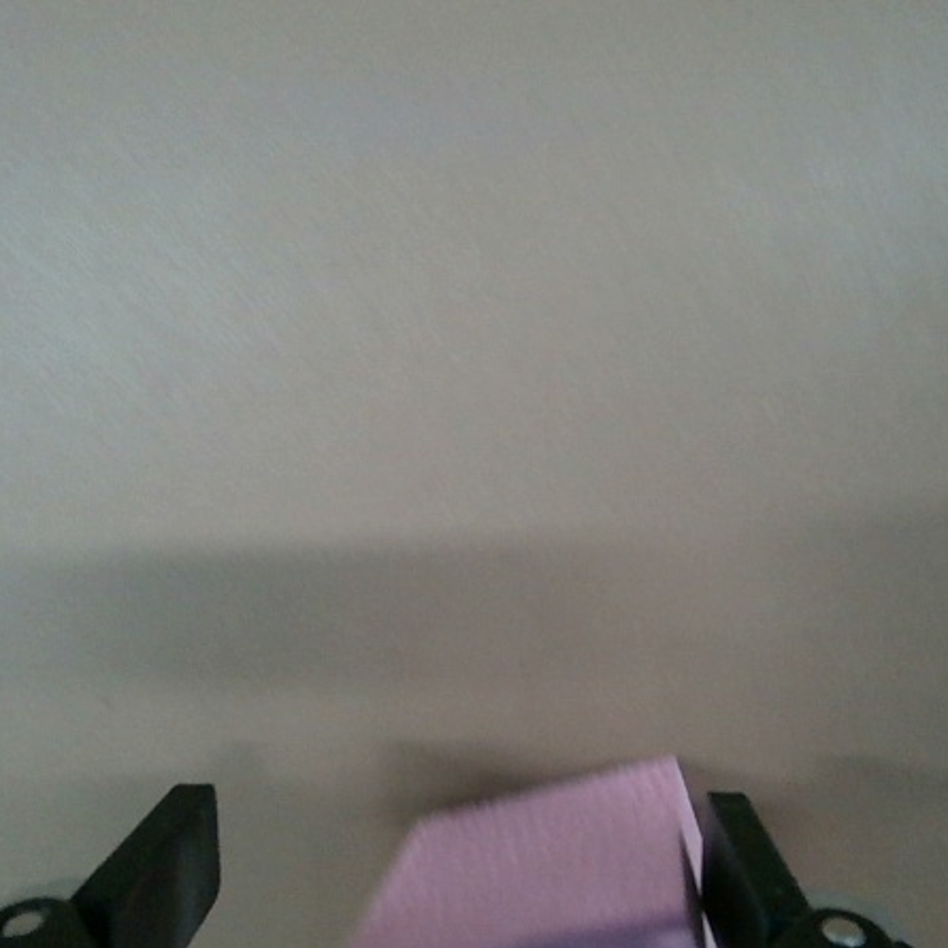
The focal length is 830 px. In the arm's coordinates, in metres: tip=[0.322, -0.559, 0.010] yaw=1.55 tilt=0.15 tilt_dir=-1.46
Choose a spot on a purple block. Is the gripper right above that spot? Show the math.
Purple block: pixel (537, 906)
Spot straight below the gripper: (461, 832)
Error right in the picture: about 0.018 m
Error up in the picture: about -0.001 m
Picture right, in the arm's axes = (cos(yaw), sin(yaw)) = (cos(1.55), sin(1.55)) = (0.021, 1.000)
Picture up, in the arm's axes = (-sin(yaw), cos(yaw)) = (-1.000, 0.021)
Move = error right * picture right + error up * picture up = 0.018 * (0.021, 1.000) + (-0.001) * (-1.000, 0.021) = (0.001, 0.018) m
Goal = tip + move = (0.322, -0.559) + (0.001, 0.018) = (0.323, -0.541) m
Distance to move = sqrt(0.001^2 + 0.018^2) = 0.018 m
Lined up (within 0.02 m)? 0.018 < 0.02, so yes
